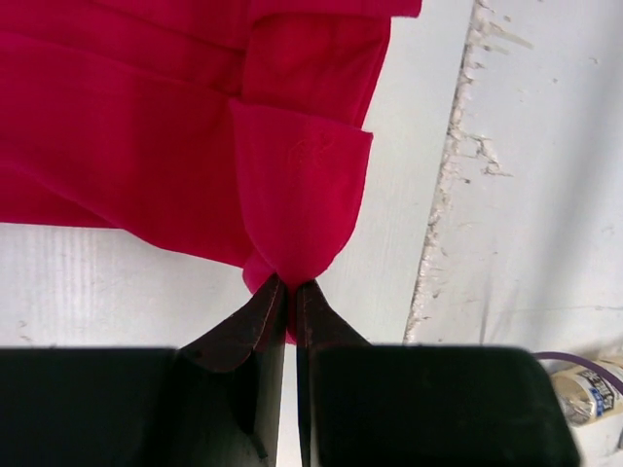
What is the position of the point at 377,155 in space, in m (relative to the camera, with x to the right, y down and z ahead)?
(0.054, -0.066, 0.295)

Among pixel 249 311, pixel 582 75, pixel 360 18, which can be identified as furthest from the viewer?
pixel 582 75

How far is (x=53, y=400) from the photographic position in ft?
0.102

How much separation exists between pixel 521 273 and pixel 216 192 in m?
0.344

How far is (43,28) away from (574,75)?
431mm

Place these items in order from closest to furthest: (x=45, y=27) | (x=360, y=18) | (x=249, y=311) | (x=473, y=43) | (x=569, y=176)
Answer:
(x=249, y=311)
(x=360, y=18)
(x=45, y=27)
(x=473, y=43)
(x=569, y=176)

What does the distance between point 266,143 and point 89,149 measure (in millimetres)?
111

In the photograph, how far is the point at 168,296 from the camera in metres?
0.256

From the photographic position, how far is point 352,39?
152mm

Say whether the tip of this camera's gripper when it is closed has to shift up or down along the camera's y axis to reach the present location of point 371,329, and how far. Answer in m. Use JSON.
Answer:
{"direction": "down", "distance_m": 0.063}

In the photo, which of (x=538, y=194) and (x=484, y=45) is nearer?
(x=484, y=45)

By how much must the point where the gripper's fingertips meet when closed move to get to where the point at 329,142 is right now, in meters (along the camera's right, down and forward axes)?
(0.015, -0.057, 0.008)

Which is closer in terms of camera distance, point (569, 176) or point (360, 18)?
point (360, 18)

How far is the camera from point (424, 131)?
30.9 cm

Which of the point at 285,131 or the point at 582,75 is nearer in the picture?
the point at 285,131

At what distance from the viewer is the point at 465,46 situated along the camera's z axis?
1.002 feet

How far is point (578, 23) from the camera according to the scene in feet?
1.141

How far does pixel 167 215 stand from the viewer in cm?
22.5

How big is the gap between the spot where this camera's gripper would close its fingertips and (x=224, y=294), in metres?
0.136

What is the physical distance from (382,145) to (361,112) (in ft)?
0.438

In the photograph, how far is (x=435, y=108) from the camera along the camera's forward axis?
0.307 metres

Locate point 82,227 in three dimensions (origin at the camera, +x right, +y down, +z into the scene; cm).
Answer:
(-13.1, -0.7, 21.9)

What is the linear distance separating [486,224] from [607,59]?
0.689 feet

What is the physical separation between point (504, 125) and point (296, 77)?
0.264 m

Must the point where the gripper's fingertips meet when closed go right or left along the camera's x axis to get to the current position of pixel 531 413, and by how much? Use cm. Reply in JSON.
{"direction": "right", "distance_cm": 2.4}

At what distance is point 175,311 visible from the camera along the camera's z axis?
261mm

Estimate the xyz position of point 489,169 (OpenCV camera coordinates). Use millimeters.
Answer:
(167, -64, 347)
